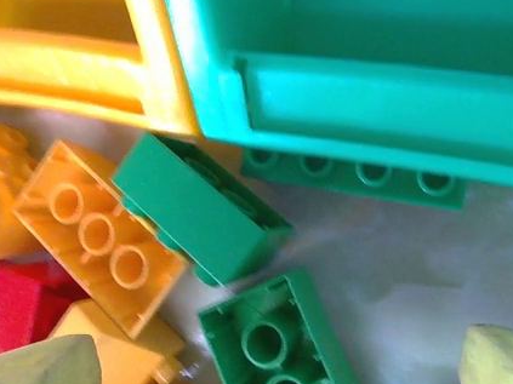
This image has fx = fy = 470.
Operator: For a straight-on approach to the small green brick at <381, 182>, what lateral and vertical repositioning does the gripper need first?
(1) right: 2.8 centimetres; up: 1.6 centimetres
(2) left: 2.8 centimetres; up: 1.6 centimetres
Robot: 1
